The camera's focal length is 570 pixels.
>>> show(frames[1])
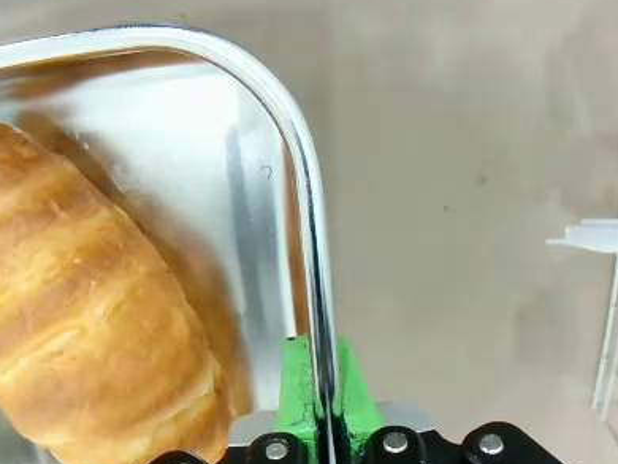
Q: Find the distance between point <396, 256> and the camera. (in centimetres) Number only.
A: 33.8
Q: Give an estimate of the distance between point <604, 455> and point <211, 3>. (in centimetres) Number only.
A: 40.2
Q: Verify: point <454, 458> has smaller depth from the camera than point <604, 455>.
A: Yes.
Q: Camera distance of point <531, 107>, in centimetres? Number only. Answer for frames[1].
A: 30.2
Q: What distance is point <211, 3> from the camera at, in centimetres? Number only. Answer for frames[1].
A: 30.8
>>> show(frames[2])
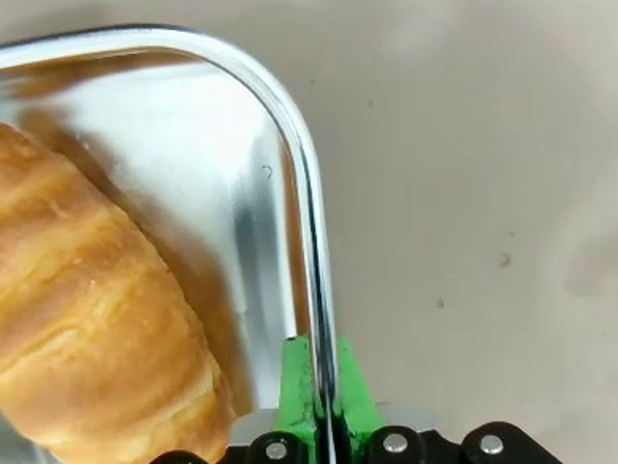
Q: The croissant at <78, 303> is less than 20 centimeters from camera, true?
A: Yes.
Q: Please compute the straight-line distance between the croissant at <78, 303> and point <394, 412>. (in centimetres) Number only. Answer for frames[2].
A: 7.4
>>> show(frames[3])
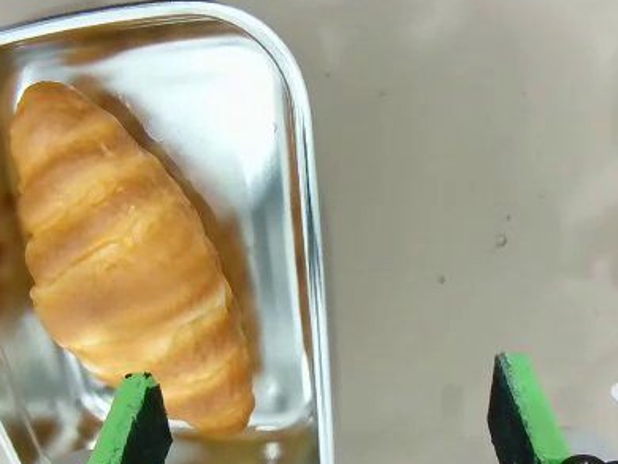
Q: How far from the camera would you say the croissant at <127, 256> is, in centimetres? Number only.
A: 17.1
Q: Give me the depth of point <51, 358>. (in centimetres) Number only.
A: 22.5
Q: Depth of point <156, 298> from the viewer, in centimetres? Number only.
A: 17.4
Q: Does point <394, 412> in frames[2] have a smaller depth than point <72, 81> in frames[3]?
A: Yes.
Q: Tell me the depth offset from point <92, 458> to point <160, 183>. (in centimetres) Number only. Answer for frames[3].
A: 8.0
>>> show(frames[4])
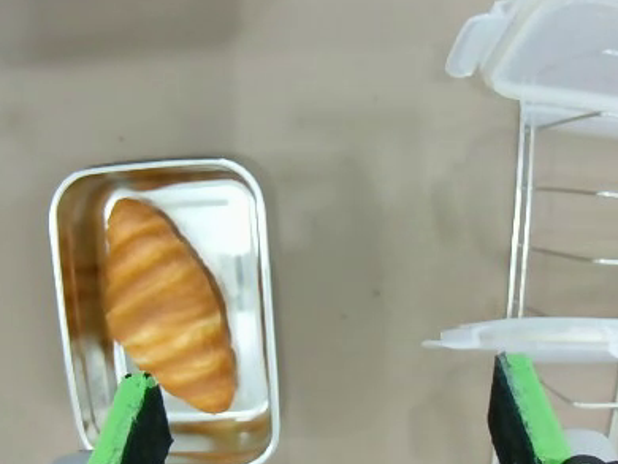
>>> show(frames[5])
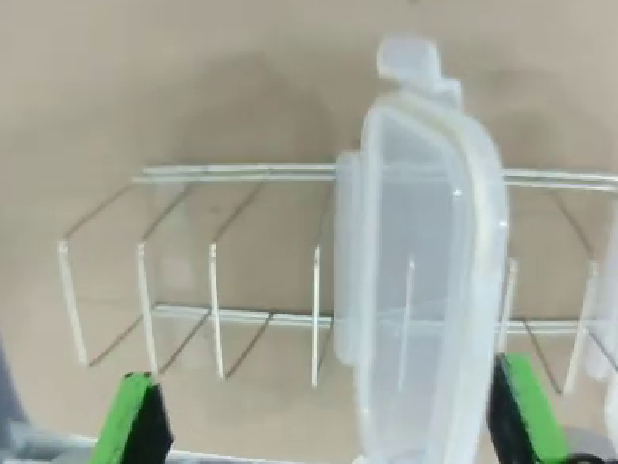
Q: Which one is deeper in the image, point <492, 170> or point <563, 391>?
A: point <563, 391>
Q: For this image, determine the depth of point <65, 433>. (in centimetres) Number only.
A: 40.7
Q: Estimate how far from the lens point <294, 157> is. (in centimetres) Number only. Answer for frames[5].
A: 31.1
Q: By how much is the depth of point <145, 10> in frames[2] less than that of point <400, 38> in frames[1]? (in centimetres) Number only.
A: 14.1
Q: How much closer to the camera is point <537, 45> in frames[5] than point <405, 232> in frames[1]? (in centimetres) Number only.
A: 6.1
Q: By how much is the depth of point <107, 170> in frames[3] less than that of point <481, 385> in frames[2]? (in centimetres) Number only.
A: 3.6
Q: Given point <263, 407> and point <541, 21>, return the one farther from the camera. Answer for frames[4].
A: point <263, 407>
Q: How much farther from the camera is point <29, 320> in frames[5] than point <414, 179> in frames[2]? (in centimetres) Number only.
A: 19.8
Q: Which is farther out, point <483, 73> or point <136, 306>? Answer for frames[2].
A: point <483, 73>
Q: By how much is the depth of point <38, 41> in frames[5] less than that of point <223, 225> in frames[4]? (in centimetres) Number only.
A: 5.5
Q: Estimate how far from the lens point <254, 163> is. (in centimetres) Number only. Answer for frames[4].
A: 36.2
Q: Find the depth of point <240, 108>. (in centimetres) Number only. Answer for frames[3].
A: 18.8
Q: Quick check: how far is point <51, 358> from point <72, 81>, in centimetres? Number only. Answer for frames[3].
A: 11.6
